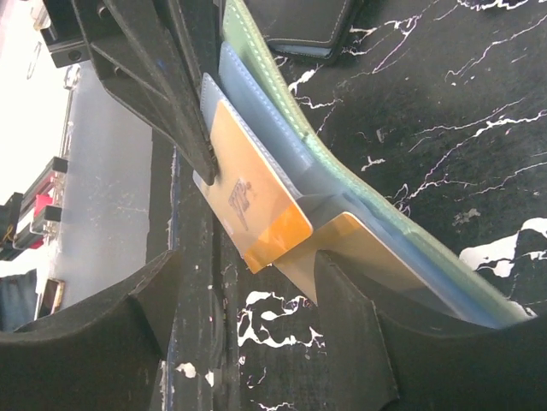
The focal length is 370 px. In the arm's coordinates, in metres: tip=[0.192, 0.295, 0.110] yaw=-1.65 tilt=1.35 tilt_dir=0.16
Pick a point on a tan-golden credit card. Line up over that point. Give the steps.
Tan-golden credit card: at (252, 195)
Going straight down, the gripper lands at: (260, 259)
Offset right in the picture ≈ 0.017 m (measured in the arm's xy plane; from this camera angle, the point appears left of the landing spot)
Offset up in the picture ≈ 0.018 m
Picture right, in the arm's axes = (cos(yaw), sin(yaw)) = (cos(-1.65), sin(-1.65)) = (-0.079, -0.997)
Picture up, in the arm's axes = (-sin(yaw), cos(yaw)) = (0.997, -0.079)
Move = offset right * picture right + offset up * picture up = 0.017 * (-0.079, -0.997) + 0.018 * (0.997, -0.079) = (0.017, -0.018) m
Target = tip + move = (0.192, 0.295) + (0.017, -0.018) = (0.209, 0.277) m
Distance to move = sqrt(0.017^2 + (-0.018)^2) = 0.025 m
Lined up already (within 0.02 m)? 0.025 >= 0.02, so no
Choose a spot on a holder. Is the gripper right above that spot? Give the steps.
Holder: at (367, 202)
Going straight down, the gripper lands at: (260, 259)
Offset right in the picture ≈ 0.056 m
Offset up in the picture ≈ 0.006 m
Picture right, in the arm's axes = (cos(yaw), sin(yaw)) = (cos(-1.65), sin(-1.65)) = (-0.079, -0.997)
Picture up, in the arm's axes = (-sin(yaw), cos(yaw)) = (0.997, -0.079)
Move = offset right * picture right + offset up * picture up = 0.056 * (-0.079, -0.997) + 0.006 * (0.997, -0.079) = (0.002, -0.056) m
Target = tip + move = (0.192, 0.295) + (0.002, -0.056) = (0.194, 0.239) m
Distance to move = sqrt(0.002^2 + (-0.056)^2) = 0.056 m
Lined up (within 0.02 m)? 0.056 >= 0.02, so no
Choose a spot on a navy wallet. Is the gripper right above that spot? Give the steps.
Navy wallet: at (308, 24)
Going straight down, the gripper lands at: (260, 259)
Offset right in the picture ≈ -0.009 m (measured in the arm's xy plane; from this camera angle, the point appears right of the landing spot)
Offset up in the picture ≈ 0.189 m
Picture right, in the arm's axes = (cos(yaw), sin(yaw)) = (cos(-1.65), sin(-1.65)) = (-0.079, -0.997)
Picture up, in the arm's axes = (-sin(yaw), cos(yaw)) = (0.997, -0.079)
Move = offset right * picture right + offset up * picture up = -0.009 * (-0.079, -0.997) + 0.189 * (0.997, -0.079) = (0.189, -0.006) m
Target = tip + move = (0.192, 0.295) + (0.189, -0.006) = (0.381, 0.289) m
Distance to move = sqrt(0.189^2 + (-0.006)^2) = 0.189 m
Lined up (within 0.02 m)? 0.189 >= 0.02, so no
